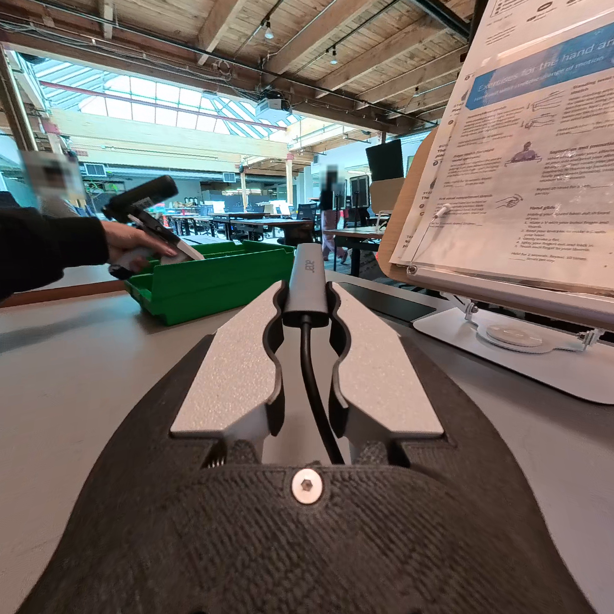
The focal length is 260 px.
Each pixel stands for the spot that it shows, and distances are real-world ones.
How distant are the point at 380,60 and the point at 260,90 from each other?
86.45 inches

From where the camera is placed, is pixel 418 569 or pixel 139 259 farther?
pixel 139 259

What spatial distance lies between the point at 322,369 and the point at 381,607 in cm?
27.0

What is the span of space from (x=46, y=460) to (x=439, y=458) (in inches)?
11.02

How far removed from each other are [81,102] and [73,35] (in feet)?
5.805

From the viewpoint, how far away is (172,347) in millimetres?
360

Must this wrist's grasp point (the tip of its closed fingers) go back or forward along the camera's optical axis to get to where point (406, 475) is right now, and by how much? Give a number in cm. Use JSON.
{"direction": "back", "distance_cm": 10.1}

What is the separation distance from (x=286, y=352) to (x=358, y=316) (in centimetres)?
25.0

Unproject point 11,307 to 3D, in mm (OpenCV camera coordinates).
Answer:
(-591, 1, 515)

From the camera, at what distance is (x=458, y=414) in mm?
67

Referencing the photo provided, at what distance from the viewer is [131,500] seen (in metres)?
0.051

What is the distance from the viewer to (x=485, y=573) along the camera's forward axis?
4.0 cm

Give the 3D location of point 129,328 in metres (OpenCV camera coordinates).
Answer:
(-0.288, 0.035, 0.418)

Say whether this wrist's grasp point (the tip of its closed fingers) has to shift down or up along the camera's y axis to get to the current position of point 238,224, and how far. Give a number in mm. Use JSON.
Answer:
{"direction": "up", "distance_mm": 1241}

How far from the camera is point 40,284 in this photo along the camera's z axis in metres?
0.360

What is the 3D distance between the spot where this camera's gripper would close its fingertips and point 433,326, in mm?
327

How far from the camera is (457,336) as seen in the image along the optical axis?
37.1cm

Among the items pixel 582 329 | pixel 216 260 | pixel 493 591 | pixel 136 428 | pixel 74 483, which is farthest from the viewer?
pixel 582 329

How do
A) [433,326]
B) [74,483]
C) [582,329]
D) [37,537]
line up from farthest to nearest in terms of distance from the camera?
[582,329] > [433,326] > [74,483] > [37,537]

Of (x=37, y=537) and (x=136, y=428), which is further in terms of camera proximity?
(x=37, y=537)

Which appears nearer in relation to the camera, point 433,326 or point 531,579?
point 531,579

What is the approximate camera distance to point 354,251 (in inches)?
102.50

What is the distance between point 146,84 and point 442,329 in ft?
22.993

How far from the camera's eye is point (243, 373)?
0.078 meters

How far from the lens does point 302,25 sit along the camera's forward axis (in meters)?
3.804

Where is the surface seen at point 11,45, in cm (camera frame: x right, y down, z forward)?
(-370.3, -327.0, 322.6)

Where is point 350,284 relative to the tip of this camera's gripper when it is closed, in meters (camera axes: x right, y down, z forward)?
(0.110, -0.042, 0.496)
